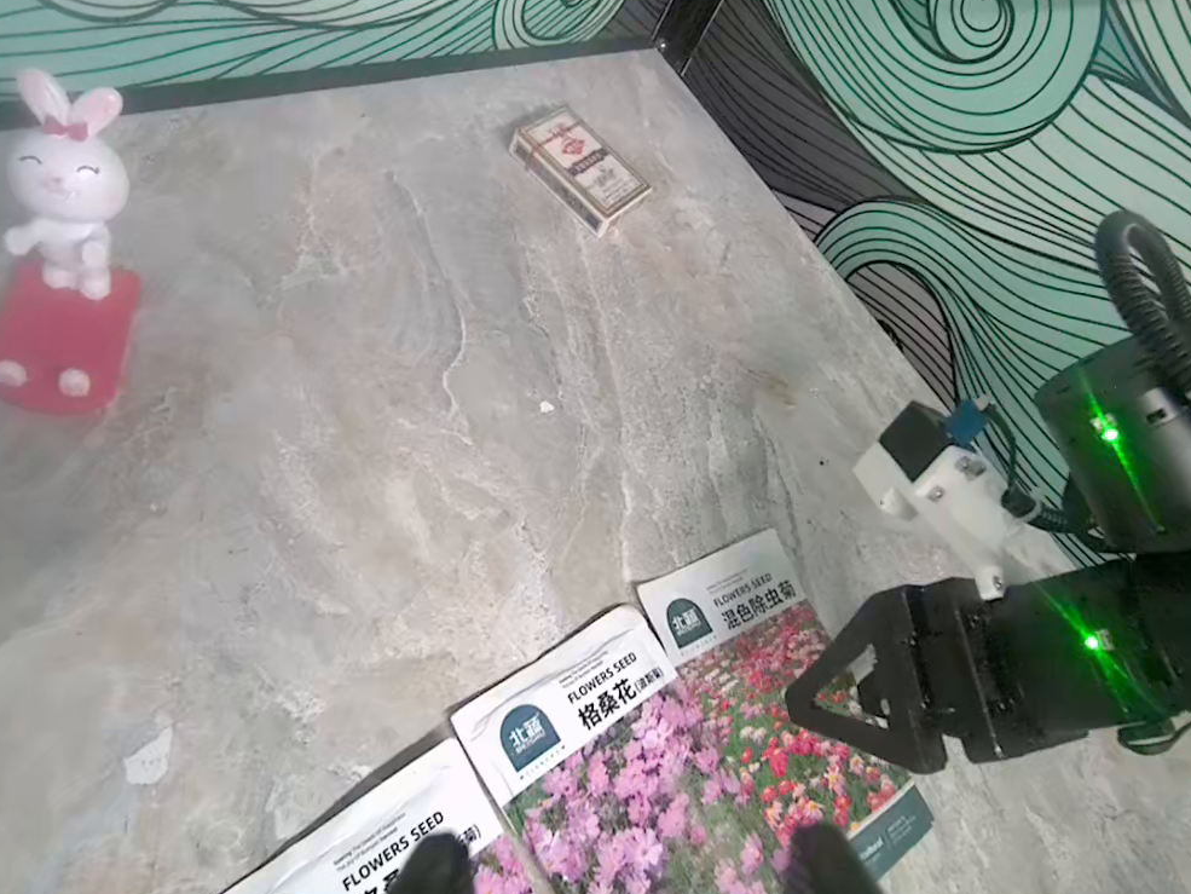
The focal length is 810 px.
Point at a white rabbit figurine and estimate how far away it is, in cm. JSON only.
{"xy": [67, 174], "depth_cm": 32.9}
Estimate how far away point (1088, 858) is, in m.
0.472
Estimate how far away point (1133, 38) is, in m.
0.535
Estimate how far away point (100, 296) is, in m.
0.377
